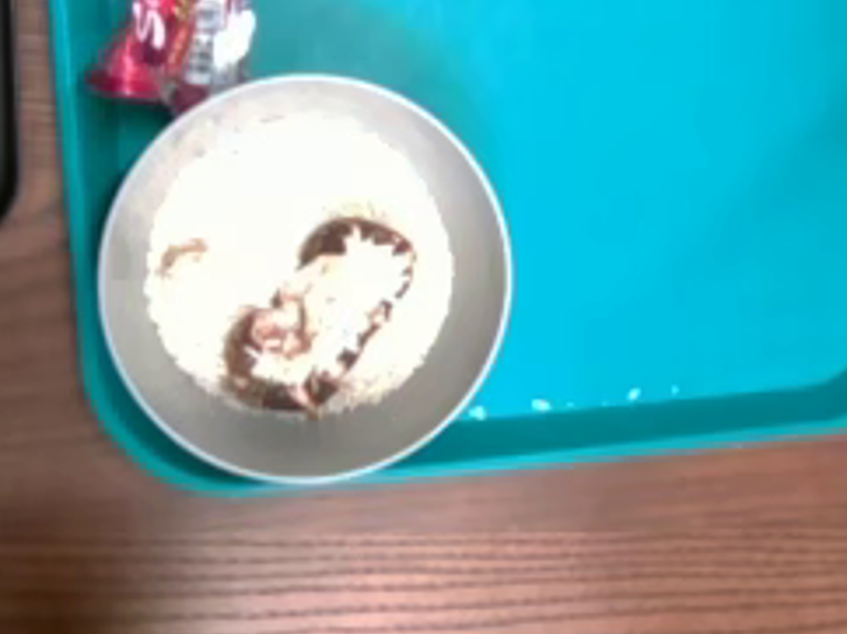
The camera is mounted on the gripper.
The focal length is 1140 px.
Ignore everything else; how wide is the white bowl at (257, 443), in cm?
12.5 cm.

